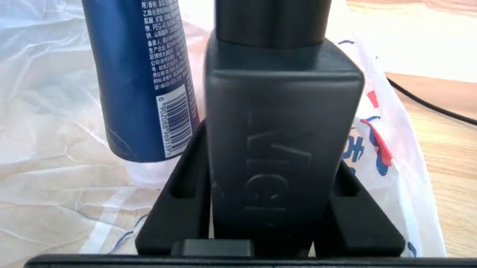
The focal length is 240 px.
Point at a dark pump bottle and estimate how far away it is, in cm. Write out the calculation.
Location: (284, 82)
Opposite edges: (207, 119), (352, 119)
Size in the image = 352 - 207 = 145 px
True size ~ 3.4 cm
Distance = focal length * true size / size in the image = 240 * 3.4 / 145 = 5.6 cm
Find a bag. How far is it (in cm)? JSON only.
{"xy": [100, 212], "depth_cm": 14.0}
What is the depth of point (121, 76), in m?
0.108
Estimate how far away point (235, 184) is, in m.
0.068
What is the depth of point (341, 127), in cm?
5.9
